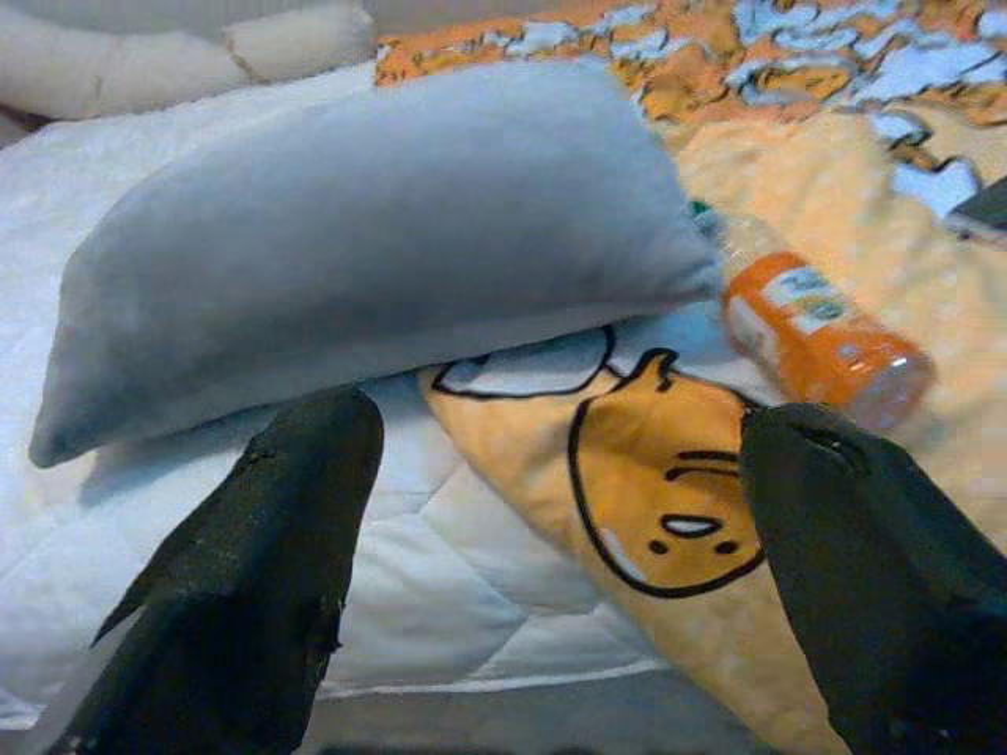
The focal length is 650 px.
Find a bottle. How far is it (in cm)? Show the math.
Position in the image: (829, 354)
Edges: (759, 360), (825, 278)
Span in pixels = √((825 - 759)² + (360 - 278)²) = 105 px
True span ≈ 5.1 cm
Distance = focal length × true span / span in pixels = 650 × 5.1 / 105 = 31.6 cm
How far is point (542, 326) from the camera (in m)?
0.36
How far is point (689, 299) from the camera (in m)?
0.33
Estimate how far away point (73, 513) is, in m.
0.40
